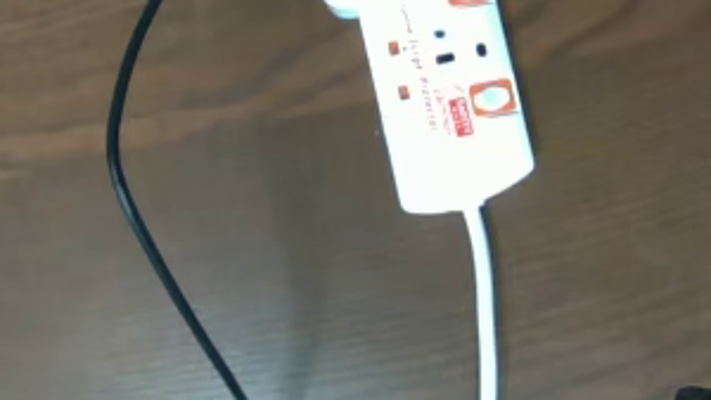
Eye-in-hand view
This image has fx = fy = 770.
lens-to-point (164, 334) distance (cm):
41.1
camera-to-point (283, 256) distance (cm):
40.7
point (299, 95)–point (368, 91) distance (cm):
3.6
spatial distance point (36, 299) to point (164, 334) (cm):
7.9
point (299, 95) depth from viewpoint (cm):
40.8
range to point (368, 91) (cm):
40.5
